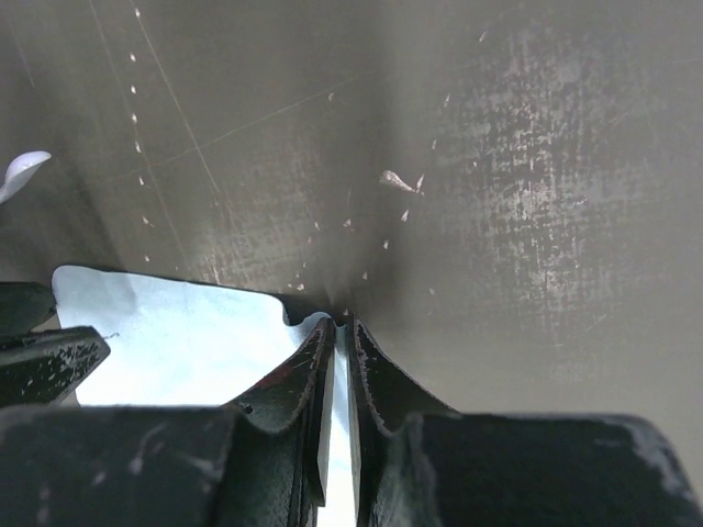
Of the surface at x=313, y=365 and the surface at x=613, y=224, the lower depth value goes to the surface at x=313, y=365.
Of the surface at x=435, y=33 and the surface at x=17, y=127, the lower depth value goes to the surface at x=435, y=33.
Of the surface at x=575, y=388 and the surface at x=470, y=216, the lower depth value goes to the surface at x=470, y=216.
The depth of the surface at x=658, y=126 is 11 centimetres.
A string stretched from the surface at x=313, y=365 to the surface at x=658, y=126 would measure 11 centimetres.
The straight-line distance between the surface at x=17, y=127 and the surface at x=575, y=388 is 21 centimetres.
